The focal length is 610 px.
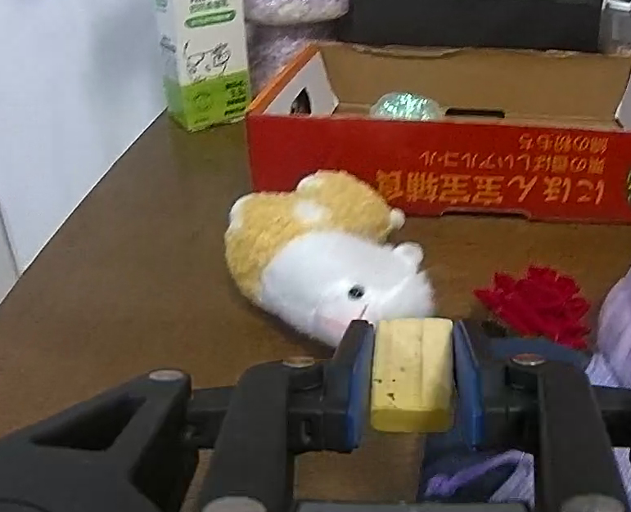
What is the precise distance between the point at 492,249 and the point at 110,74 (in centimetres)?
57.8

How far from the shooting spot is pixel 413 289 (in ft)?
0.900

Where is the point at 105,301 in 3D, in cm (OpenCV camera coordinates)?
(-12.4, 2.9, 34.7)

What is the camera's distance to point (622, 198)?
0.370 metres

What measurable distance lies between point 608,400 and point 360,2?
0.540 meters

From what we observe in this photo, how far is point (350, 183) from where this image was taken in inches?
13.58

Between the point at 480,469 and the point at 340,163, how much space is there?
25.0 cm

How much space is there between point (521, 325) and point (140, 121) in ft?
2.099

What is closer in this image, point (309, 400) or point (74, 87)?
point (309, 400)

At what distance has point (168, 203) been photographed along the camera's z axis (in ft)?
1.480

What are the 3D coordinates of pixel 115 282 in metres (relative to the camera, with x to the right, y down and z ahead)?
(-0.123, 0.018, 0.363)

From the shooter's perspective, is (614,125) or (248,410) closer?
(248,410)

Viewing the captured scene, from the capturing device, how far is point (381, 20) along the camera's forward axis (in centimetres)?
56.5

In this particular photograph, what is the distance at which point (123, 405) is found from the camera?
92 mm

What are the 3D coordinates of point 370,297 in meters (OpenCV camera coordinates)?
(0.024, 0.018, 0.266)

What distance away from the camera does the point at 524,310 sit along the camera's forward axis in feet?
0.861

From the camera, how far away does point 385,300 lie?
266 mm

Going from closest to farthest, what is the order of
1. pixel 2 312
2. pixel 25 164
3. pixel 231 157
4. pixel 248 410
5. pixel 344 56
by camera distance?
pixel 248 410
pixel 2 312
pixel 231 157
pixel 344 56
pixel 25 164

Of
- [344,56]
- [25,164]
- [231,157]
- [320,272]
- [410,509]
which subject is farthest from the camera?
[25,164]

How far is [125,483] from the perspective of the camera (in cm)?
6.8

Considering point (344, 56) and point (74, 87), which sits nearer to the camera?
point (344, 56)

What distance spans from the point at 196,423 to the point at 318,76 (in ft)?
1.672

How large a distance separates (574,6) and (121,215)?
461 mm
